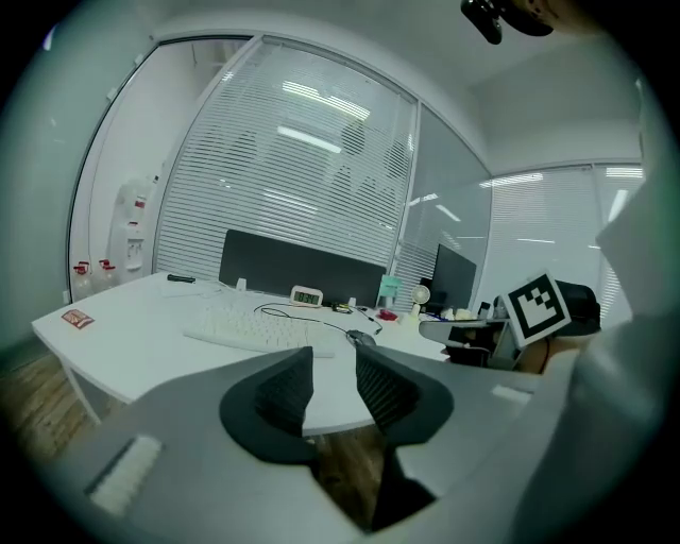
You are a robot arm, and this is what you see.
Q: Is it the case that the point at (334, 149) lies farther from the camera than the point at (457, 142)? Answer yes or no.
A: No.
Q: The point at (356, 124) — depth?
A: 76.2 centimetres.
Q: I need to know which of the mouse and the point at (414, 307) is farther from the camera.
A: The point at (414, 307).
